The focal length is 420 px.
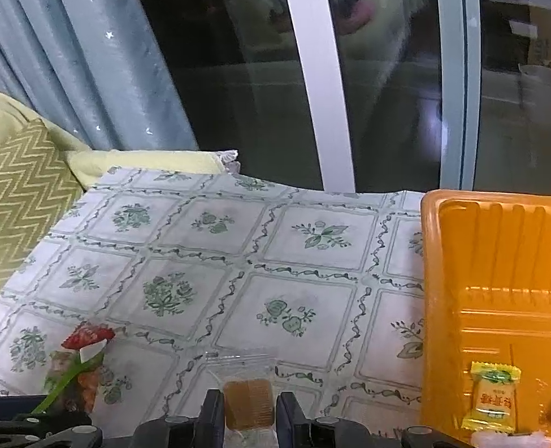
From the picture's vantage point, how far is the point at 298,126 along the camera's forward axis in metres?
1.33

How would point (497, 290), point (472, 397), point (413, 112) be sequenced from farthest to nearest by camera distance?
point (413, 112) → point (497, 290) → point (472, 397)

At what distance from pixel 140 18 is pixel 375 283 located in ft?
2.95

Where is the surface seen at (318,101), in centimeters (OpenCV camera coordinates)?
(10.9, -31.1, 103.6)

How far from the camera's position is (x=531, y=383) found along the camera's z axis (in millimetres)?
216

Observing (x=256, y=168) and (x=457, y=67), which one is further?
(x=256, y=168)

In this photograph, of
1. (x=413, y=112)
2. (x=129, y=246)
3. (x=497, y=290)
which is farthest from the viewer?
(x=413, y=112)

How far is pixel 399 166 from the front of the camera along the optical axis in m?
1.15

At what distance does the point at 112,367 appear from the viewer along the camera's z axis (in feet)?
0.93

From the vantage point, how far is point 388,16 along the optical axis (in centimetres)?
87.3

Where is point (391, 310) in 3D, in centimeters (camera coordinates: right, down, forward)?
(8.1, 5.8, 28.3)

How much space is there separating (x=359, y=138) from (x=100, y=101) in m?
0.71

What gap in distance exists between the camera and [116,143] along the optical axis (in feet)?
3.67

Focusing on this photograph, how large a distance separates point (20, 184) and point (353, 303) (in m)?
0.88

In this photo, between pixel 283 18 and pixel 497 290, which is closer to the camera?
pixel 497 290

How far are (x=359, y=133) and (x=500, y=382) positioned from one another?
985mm

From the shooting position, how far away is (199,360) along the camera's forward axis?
277 millimetres

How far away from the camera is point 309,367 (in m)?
0.26

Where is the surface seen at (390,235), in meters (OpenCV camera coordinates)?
(0.095, 0.008, 0.343)

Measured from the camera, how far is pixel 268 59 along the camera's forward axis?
4.202 ft

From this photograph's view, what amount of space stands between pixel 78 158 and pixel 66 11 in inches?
15.91

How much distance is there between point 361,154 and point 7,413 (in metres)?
1.11

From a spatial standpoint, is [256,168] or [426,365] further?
[256,168]
